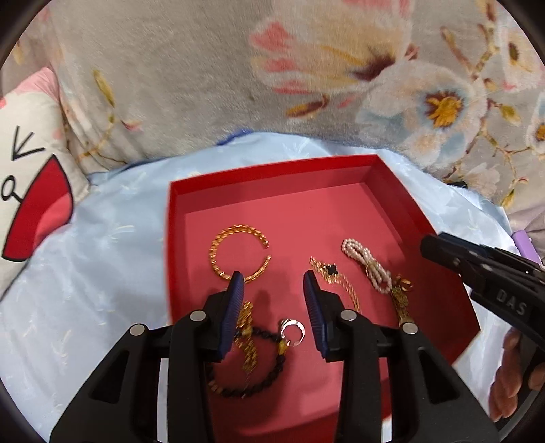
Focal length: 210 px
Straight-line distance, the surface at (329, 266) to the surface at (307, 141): 17.4 cm.
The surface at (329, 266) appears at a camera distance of 19.2 cm.
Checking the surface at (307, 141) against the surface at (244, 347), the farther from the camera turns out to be the surface at (307, 141).
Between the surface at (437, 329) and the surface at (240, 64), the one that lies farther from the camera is the surface at (240, 64).
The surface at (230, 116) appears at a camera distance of 25.6 cm.
